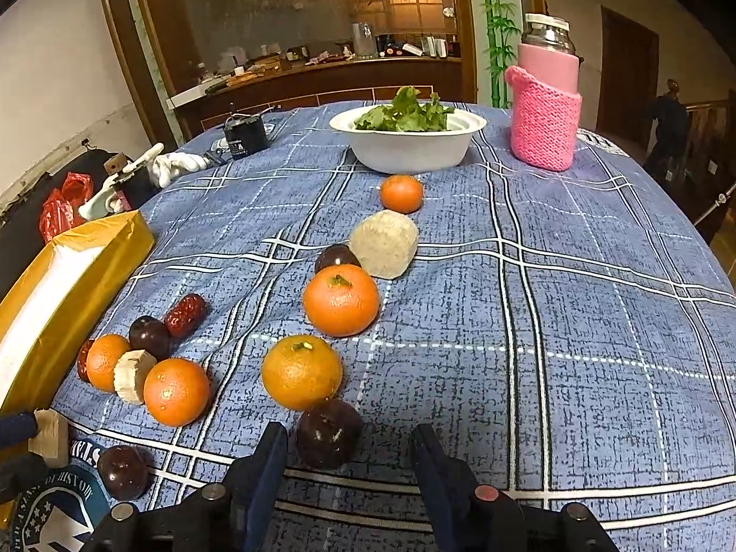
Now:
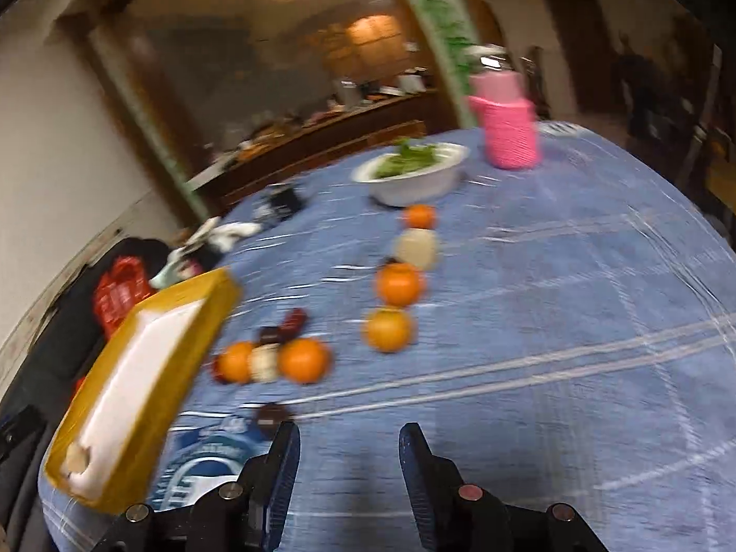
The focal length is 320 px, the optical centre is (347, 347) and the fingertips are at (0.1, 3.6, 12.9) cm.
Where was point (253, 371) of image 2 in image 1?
[115, 384]
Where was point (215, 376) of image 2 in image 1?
[82, 371]
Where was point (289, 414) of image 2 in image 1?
[143, 462]
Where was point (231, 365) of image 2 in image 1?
[97, 365]
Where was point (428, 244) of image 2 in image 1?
[399, 238]
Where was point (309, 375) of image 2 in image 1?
[171, 415]
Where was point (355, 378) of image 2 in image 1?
[231, 437]
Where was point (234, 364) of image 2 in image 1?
[100, 366]
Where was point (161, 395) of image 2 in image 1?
[33, 374]
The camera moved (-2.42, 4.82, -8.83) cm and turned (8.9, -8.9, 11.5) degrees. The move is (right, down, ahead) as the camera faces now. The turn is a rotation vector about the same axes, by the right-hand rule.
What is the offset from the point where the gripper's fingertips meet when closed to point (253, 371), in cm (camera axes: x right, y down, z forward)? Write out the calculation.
In image 1: (115, 384)
Lens distortion: too large to triangulate
Depth by eye ≈ 24.6 cm
Right of the camera ≈ -7.5 cm
Down from the camera ≈ 2.0 cm
Offset = (right, down, depth) - fingertips = (-7.5, 2.0, 24.6) - (0.1, 3.6, 12.9) = (-7.6, -1.6, 11.7) cm
If I closed now, would that point be between the fingertips? no
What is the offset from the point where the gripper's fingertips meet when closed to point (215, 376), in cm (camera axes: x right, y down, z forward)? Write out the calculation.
In image 1: (82, 371)
Lens distortion: too large to triangulate
Depth by eye ≈ 26.5 cm
Right of the camera ≈ -11.7 cm
Down from the camera ≈ 2.6 cm
Offset = (right, down, depth) - fingertips = (-11.7, 2.6, 26.5) - (0.1, 3.6, 12.9) = (-11.8, -1.0, 13.6) cm
If I closed now, would that point be between the fingertips? no
